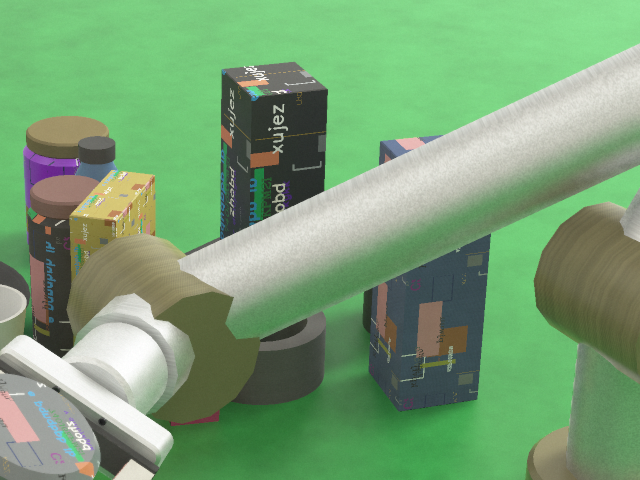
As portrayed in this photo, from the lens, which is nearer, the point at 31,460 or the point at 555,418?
the point at 31,460

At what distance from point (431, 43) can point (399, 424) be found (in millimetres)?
962

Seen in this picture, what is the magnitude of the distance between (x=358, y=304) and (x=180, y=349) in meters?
0.399

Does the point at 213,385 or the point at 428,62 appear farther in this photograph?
the point at 428,62

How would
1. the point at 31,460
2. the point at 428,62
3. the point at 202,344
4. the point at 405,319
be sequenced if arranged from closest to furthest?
the point at 31,460 < the point at 202,344 < the point at 405,319 < the point at 428,62

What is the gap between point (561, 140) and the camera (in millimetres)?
1090

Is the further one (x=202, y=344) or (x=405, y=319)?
(x=405, y=319)

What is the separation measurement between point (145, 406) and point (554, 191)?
0.303m

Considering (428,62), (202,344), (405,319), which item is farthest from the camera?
(428,62)

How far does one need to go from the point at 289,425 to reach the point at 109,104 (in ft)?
2.407

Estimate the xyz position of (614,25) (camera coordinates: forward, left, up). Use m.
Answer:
(2.261, -0.398, 0.290)

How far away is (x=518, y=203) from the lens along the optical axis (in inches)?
43.55

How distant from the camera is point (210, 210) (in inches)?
65.03

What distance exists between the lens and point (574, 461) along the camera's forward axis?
1.163 metres

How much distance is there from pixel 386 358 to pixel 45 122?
0.425 metres

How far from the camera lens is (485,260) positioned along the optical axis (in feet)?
4.185

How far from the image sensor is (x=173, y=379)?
3.581 feet

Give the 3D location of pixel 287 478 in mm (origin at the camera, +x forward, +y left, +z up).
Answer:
(1216, 24, -173)

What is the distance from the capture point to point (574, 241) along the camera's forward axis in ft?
3.675

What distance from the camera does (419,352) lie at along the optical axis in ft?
4.233

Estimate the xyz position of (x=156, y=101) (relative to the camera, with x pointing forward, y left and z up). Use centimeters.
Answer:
(193.2, 18.9, 16.0)

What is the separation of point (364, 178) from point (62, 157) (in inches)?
17.72

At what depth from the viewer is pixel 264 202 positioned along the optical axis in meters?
1.366
